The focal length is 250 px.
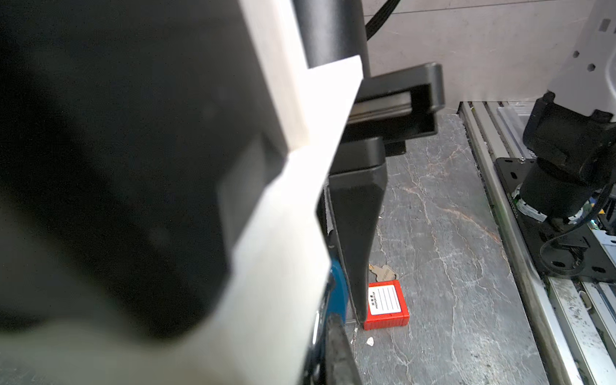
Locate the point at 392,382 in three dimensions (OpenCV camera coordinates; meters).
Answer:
(0.077, 0.160, 0.221)

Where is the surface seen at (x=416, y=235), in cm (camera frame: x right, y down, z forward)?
(14.5, 5.4, 32.5)

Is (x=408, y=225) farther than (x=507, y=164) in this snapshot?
No

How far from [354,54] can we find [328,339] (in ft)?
0.297

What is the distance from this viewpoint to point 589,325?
0.229 metres

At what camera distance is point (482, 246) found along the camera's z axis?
0.988ft

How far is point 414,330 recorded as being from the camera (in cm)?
24.8

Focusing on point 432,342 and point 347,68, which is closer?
point 347,68

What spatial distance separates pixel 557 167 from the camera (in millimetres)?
268

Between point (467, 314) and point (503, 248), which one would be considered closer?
point (467, 314)

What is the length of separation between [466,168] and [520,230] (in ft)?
0.426

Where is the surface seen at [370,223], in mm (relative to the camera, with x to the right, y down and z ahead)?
(23, 11, 90)

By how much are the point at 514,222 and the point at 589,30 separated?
0.202 m

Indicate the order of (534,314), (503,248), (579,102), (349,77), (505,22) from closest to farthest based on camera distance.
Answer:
(349,77) → (579,102) → (534,314) → (503,248) → (505,22)

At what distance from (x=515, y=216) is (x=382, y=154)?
0.347m

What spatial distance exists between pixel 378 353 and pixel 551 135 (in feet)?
0.910

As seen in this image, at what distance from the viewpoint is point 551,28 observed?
0.441 m

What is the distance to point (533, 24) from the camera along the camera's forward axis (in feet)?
1.458

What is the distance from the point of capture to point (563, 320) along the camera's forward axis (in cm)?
23.8

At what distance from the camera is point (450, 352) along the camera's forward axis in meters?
0.230

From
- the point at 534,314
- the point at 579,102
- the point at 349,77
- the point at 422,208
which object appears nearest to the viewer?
the point at 349,77

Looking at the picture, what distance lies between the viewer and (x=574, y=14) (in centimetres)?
42.2
